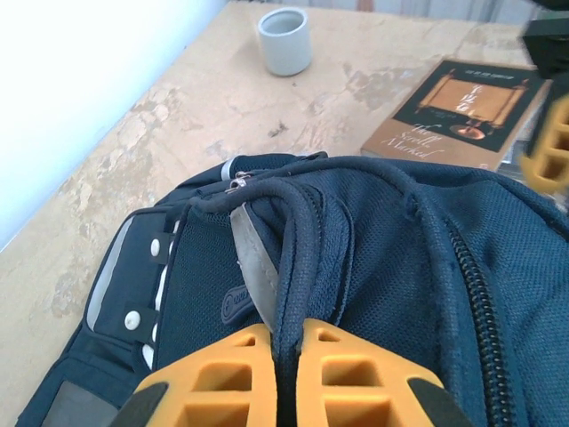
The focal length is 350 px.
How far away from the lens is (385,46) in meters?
0.561

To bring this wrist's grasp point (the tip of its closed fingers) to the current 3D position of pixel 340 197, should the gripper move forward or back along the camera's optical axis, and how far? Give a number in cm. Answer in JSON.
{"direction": "forward", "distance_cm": 3.6}

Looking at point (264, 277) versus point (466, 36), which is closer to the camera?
point (264, 277)

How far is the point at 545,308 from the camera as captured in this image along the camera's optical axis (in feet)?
0.329

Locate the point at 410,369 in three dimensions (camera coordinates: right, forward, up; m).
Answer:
(0.025, 0.065, -0.030)

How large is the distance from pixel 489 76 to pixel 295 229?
48.1 centimetres

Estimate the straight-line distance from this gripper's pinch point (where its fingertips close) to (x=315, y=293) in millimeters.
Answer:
15

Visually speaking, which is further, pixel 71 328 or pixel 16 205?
pixel 16 205

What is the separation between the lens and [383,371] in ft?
0.213

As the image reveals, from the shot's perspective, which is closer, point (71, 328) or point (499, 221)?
point (499, 221)

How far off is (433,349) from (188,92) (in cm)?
57.7

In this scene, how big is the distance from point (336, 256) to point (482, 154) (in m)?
0.358

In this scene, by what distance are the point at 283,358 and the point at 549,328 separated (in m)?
0.080

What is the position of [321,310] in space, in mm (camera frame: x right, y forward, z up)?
(12, 101, -29)

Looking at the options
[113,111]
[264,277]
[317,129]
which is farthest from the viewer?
[113,111]

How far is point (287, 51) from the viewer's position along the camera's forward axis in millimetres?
517

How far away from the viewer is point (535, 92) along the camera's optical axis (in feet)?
1.347

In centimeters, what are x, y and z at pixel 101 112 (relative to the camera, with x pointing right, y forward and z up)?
(-31.5, 60.6, 17.4)

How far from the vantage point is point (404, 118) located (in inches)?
17.75

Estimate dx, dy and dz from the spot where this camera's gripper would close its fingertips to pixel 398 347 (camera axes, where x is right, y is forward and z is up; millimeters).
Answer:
(32, 1, -3)

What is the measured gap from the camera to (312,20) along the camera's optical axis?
2.090ft

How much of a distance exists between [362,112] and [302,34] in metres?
0.147

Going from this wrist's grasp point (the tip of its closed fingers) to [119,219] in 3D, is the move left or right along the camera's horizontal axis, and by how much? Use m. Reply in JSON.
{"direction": "left", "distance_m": 0.215}

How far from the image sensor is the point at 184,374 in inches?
2.58

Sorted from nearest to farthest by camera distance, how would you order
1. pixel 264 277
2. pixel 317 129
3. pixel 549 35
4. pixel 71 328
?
pixel 264 277 → pixel 549 35 → pixel 71 328 → pixel 317 129

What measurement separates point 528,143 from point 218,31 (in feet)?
2.116

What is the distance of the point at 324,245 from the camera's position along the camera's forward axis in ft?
0.354
